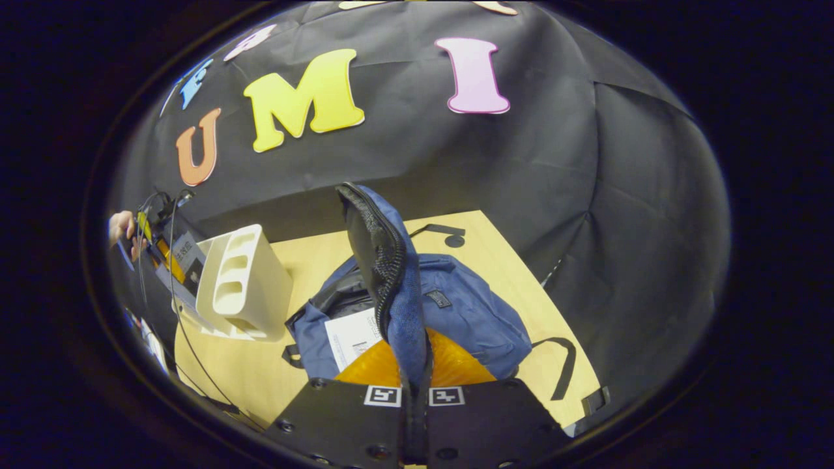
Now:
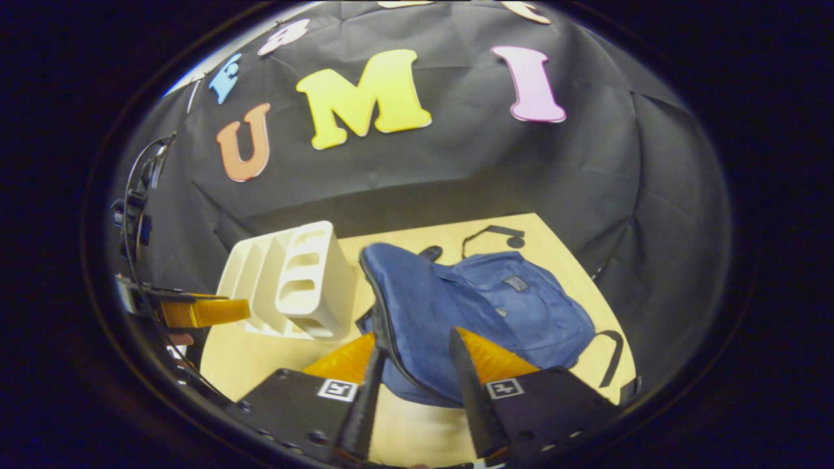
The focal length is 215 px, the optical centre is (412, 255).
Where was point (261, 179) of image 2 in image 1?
[209, 183]
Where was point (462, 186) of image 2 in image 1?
[396, 184]
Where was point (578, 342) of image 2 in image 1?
[510, 351]
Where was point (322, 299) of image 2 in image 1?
[248, 300]
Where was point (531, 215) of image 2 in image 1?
[475, 212]
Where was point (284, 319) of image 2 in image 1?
[223, 320]
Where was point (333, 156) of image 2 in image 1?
[272, 158]
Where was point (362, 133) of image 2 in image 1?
[298, 134]
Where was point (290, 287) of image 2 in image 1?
[224, 289]
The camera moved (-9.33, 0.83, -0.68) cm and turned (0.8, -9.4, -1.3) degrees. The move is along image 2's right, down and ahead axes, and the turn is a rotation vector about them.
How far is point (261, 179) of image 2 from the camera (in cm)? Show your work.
In image 1: (209, 183)
Lens distortion: too large to triangulate
Depth by eye ~ 58.4 cm
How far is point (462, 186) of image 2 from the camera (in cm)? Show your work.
In image 1: (396, 184)
Lens distortion: too large to triangulate
Depth by eye ~ 61.8 cm
